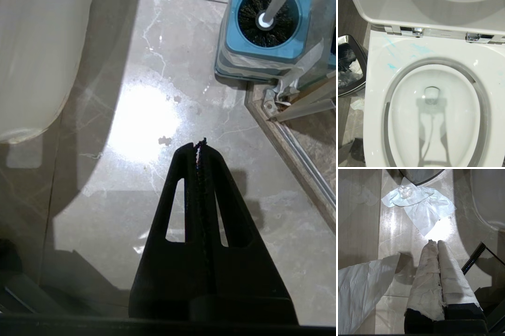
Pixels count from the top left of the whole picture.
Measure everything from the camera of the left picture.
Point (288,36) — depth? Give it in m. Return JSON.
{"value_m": 0.385}
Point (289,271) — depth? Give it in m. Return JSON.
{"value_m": 0.582}
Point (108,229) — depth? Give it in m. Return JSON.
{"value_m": 0.609}
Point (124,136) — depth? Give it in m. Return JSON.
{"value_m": 0.576}
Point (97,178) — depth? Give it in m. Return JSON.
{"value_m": 0.594}
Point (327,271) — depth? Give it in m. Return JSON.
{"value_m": 0.579}
